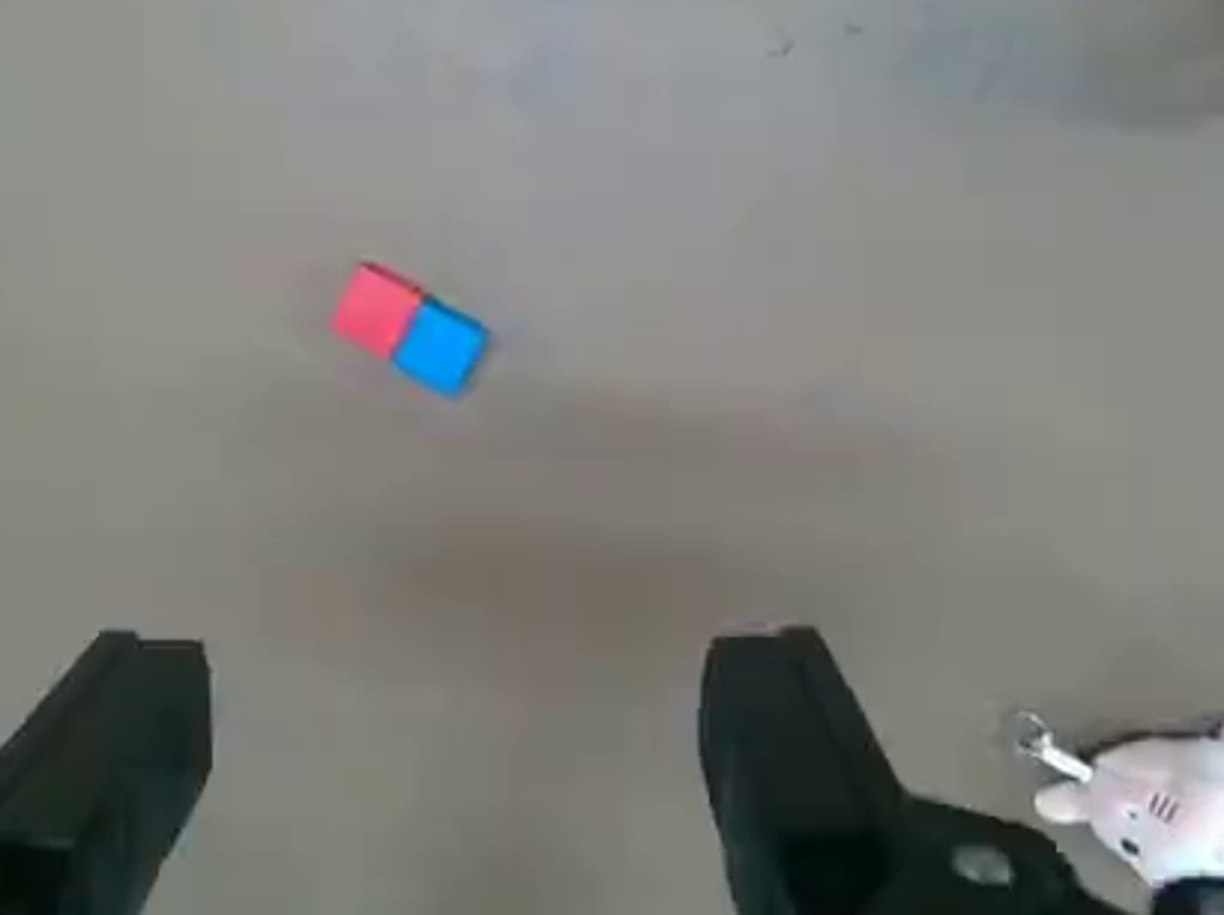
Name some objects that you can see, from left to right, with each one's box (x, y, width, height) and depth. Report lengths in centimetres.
red cube: [332, 263, 93, 96]; 56.6 cm
blue cube: [392, 299, 96, 96]; 56.4 cm

